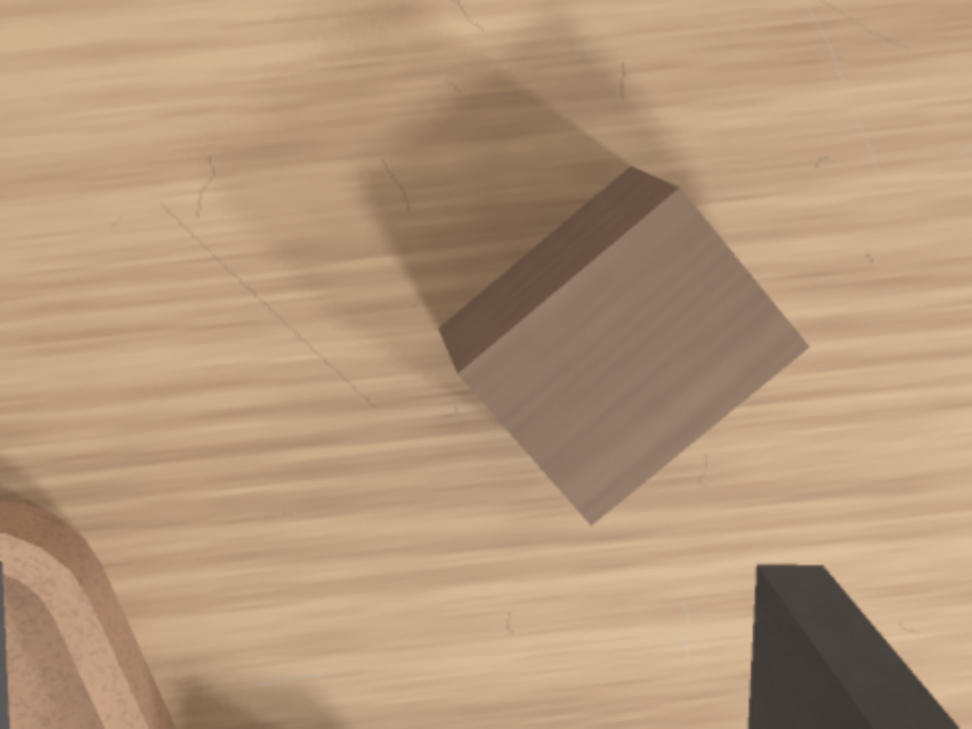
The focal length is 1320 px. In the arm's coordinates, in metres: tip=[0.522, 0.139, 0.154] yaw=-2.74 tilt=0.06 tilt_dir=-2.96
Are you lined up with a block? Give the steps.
Block: pixel (619, 340)
Spot straight below the gripper: (352, 426)
Offset right in the picture: about 0.039 m
Offset up in the picture: about 0.023 m
Picture right, in the arm's axes = (cos(yaw), sin(yaw)) = (cos(-2.74), sin(-2.74)) = (-0.920, -0.391)
Picture up, in the arm's axes = (-sin(yaw), cos(yaw)) = (0.391, -0.920)
Move = offset right * picture right + offset up * picture up = 0.039 * (-0.920, -0.391) + 0.023 * (0.391, -0.920) = (-0.027, -0.036) m
New position = tip + move = (0.522, 0.139) + (-0.027, -0.036) = (0.495, 0.103) m
Length of the move = sqrt((-0.027)^2 + (-0.036)^2) = 0.045 m
Lined up (within 0.02 m)? 0.045 >= 0.02, so no
